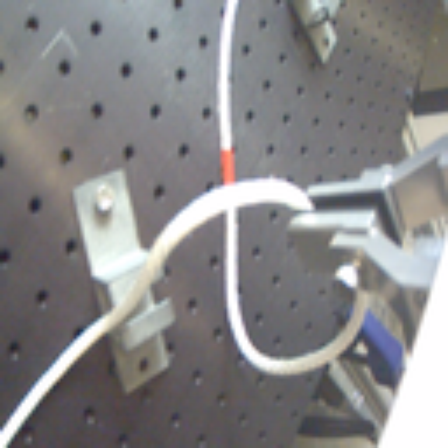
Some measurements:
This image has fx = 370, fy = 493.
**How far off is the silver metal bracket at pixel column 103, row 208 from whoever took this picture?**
17.5 cm

